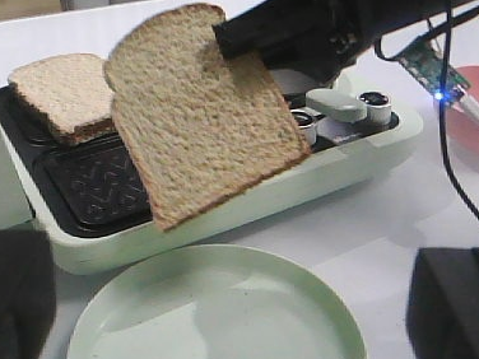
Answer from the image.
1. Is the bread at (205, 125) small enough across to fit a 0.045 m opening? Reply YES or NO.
NO
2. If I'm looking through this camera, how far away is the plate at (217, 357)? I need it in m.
0.399 m
